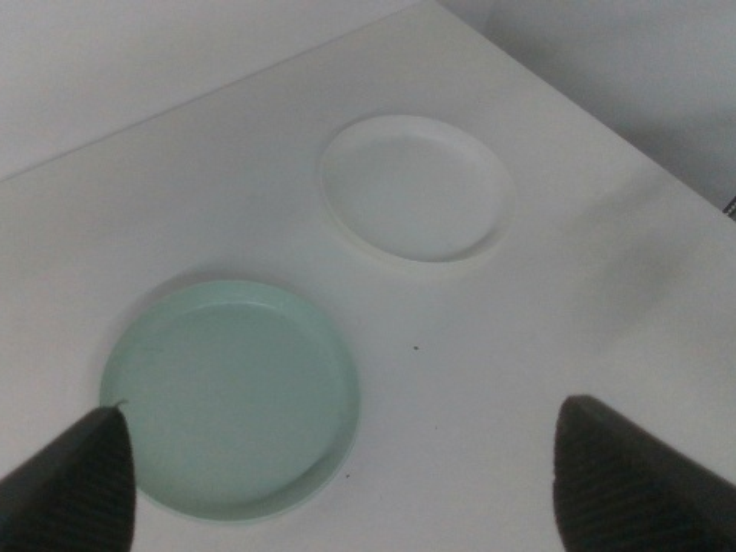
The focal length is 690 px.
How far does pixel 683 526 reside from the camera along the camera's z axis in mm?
82

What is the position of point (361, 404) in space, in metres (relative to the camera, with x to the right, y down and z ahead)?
(-0.005, 0.098, 0.531)

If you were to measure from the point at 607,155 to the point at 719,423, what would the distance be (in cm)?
30.0

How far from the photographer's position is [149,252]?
582mm

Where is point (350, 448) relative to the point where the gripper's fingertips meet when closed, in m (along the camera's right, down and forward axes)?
(-0.009, 0.094, 0.377)

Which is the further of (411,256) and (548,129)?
(548,129)

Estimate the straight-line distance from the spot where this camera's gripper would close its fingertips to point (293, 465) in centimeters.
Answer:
39.0

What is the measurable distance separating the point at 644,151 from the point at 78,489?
936 millimetres

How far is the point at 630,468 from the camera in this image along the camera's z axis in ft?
0.308

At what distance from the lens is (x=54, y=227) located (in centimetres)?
58.1

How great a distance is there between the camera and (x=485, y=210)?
666mm

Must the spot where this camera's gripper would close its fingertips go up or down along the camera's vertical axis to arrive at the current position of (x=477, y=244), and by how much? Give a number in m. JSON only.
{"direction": "up", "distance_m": 0.058}

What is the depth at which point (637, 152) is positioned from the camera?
75.5 cm

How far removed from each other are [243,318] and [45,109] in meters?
0.251

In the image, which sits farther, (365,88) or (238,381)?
(365,88)

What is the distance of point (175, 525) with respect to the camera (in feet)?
1.496

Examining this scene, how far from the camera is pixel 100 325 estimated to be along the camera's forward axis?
1.750 feet

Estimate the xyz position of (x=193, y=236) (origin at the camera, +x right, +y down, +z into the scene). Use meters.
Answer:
(-0.152, -0.034, 0.599)

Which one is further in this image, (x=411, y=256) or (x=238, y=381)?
(x=411, y=256)

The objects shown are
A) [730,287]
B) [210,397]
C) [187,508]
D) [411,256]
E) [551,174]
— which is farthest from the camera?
[551,174]

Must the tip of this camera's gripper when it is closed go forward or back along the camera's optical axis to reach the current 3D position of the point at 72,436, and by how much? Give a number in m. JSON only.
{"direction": "back", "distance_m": 0.018}

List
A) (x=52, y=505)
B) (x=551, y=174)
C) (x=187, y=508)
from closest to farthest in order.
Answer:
(x=52, y=505) < (x=187, y=508) < (x=551, y=174)

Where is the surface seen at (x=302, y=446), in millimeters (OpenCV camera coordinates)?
(-47, 124, 500)

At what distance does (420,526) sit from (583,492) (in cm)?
40.1

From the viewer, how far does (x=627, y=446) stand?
0.319 ft

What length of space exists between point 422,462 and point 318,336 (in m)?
0.127
